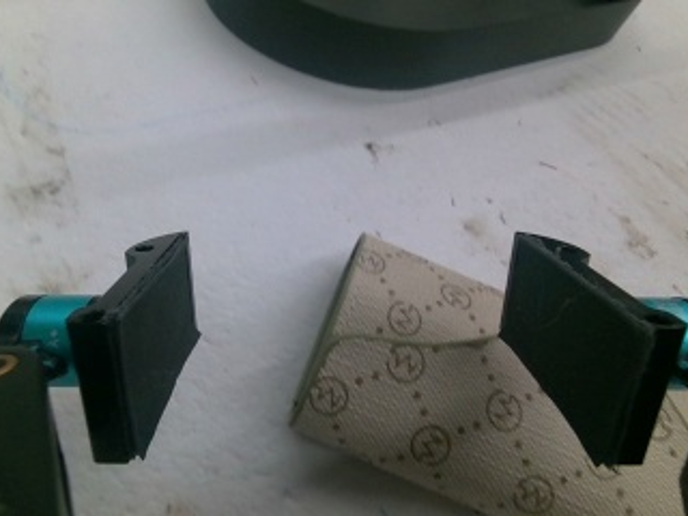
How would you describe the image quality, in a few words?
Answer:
Slightly soft and grainy, evenly lit
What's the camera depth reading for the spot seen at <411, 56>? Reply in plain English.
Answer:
Its depth is about 0.207 meters.
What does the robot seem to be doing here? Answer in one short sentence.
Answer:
It seems to be reaching with an open gripper toward a beige patterned item, perhaps to pick it up.
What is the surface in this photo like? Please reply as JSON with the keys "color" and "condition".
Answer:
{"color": "white", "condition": "scuffed and dirty, with dark marks"}
